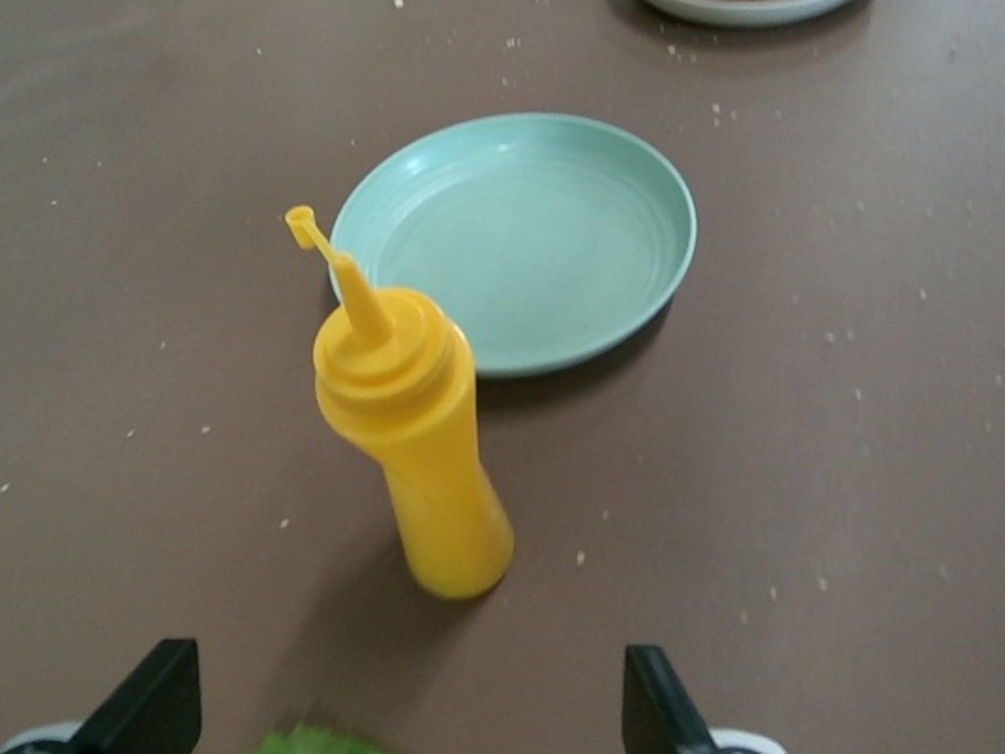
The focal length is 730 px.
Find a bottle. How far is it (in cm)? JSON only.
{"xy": [396, 381], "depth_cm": 18.9}
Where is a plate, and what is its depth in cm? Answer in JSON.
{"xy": [542, 224], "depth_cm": 42.0}
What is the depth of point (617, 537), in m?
0.310
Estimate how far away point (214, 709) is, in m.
0.292
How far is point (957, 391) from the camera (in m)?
0.327
